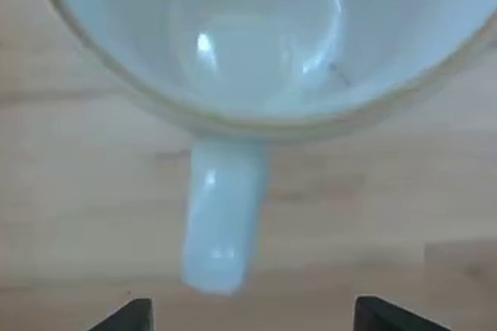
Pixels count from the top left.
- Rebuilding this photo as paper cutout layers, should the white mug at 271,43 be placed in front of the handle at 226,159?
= no
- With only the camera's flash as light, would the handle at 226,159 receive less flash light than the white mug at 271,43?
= no
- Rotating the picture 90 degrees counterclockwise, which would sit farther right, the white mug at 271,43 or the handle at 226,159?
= the handle
